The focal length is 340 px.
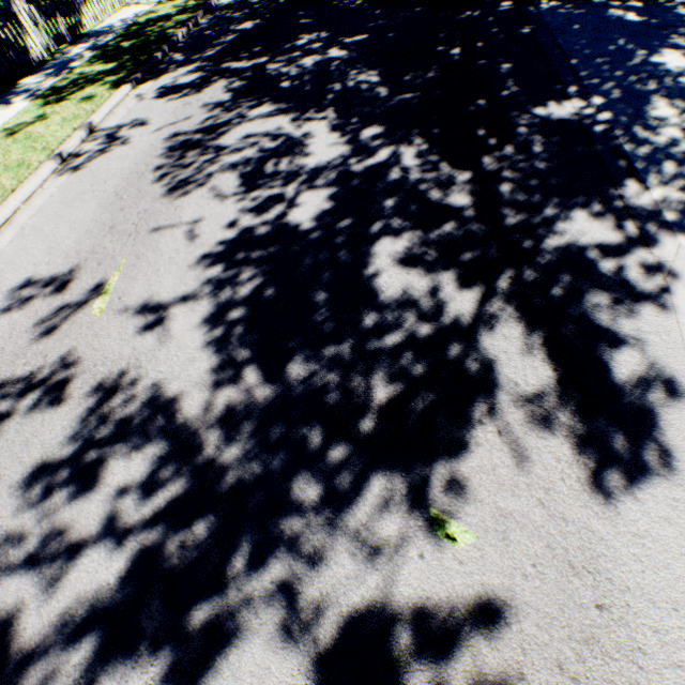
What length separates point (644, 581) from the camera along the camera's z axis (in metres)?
2.27

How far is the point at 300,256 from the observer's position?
13.9 feet

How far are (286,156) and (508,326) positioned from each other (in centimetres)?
440

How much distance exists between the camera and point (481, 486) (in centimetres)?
266

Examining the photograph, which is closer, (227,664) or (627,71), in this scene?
(227,664)

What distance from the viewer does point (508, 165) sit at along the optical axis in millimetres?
4887

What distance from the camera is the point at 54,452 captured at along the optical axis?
3111mm

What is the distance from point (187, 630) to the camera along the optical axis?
2.32m

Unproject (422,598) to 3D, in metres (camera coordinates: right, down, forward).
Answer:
(0.54, 1.73, 2.31)

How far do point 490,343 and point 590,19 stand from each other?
358 inches

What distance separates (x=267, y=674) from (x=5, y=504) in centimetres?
257

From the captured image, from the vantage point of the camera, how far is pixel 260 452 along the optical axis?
295cm

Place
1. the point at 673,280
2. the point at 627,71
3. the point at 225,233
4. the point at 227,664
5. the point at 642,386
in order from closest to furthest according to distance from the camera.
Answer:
the point at 227,664
the point at 642,386
the point at 673,280
the point at 225,233
the point at 627,71

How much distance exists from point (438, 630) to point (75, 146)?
29.1 ft

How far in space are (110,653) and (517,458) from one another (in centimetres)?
320

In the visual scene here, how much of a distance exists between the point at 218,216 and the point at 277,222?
901 mm

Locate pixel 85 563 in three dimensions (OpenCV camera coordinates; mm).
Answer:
(-1949, 1674, 2594)

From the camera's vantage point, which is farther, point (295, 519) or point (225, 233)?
point (225, 233)

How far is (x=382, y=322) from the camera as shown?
3584mm

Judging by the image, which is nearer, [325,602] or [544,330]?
[325,602]

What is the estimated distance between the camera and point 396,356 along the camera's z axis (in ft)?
11.0

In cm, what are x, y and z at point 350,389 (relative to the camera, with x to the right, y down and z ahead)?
(8, 44, 321)

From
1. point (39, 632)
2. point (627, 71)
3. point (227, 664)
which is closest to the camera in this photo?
point (227, 664)
